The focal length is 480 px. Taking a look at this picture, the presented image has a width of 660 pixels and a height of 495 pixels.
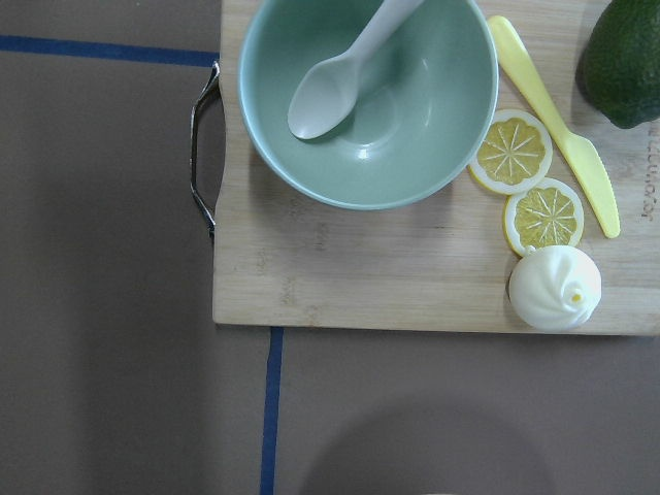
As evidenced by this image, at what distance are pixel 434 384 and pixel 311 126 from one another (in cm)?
20.1

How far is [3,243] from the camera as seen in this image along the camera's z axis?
1.048 ft

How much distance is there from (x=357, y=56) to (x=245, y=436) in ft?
0.87

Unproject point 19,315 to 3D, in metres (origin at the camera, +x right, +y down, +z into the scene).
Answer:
(-0.212, 0.047, 0.323)

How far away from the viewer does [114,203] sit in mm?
323

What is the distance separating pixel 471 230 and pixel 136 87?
248 mm

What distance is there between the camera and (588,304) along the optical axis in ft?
1.02

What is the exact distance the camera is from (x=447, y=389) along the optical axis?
0.35 metres

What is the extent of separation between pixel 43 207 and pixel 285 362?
0.638ft

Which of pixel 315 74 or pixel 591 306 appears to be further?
pixel 591 306

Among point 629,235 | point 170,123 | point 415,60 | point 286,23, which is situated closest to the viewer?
point 286,23

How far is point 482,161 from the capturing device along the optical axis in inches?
13.03

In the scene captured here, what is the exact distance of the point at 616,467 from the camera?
0.36 metres

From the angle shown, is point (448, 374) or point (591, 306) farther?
point (448, 374)

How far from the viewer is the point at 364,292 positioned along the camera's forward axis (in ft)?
1.09

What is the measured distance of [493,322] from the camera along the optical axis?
34.0cm

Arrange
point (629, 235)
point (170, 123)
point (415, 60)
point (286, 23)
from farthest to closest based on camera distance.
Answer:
1. point (629, 235)
2. point (170, 123)
3. point (415, 60)
4. point (286, 23)

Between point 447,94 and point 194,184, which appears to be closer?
point 447,94

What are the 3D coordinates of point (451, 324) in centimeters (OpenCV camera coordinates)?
(8.5, 5.6, 33.9)

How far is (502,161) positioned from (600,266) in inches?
4.20

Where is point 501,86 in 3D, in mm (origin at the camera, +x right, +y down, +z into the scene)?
(118, -111, 330)

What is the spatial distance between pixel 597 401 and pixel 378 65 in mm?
290

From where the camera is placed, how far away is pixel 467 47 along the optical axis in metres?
0.27
